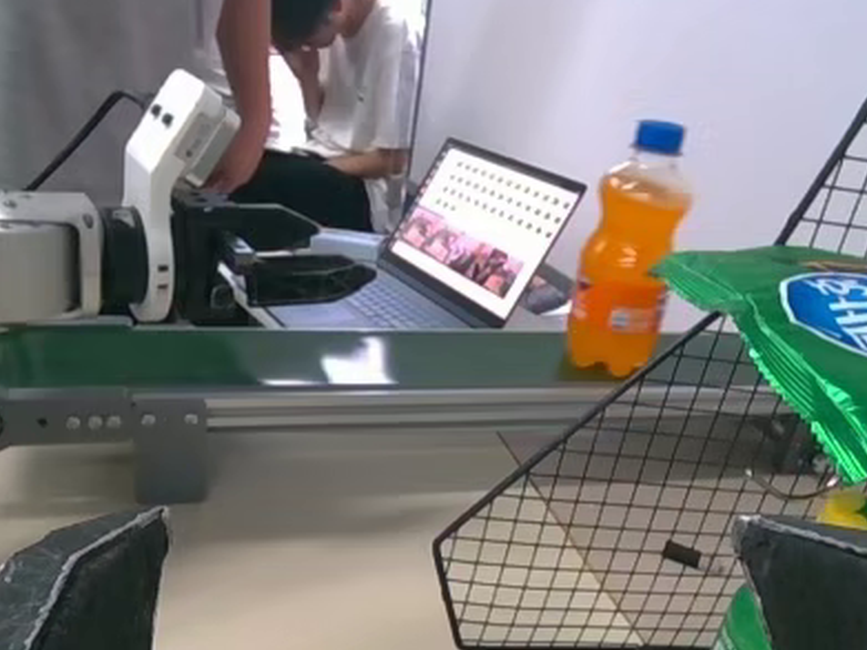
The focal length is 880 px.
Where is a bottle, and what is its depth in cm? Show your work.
Location: (613, 329)
Endpoints: (604, 364), (662, 122)
Span in pixels = √((662 − 604)² + (364 − 122)²) = 249 px
Physical span ≈ 15.0 cm
Distance from the camera = focal length × physical span / span in pixels = 880 × 15.0 / 249 = 53.0 cm
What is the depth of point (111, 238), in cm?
41.4
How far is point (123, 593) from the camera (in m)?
0.08
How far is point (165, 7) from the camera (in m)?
0.92
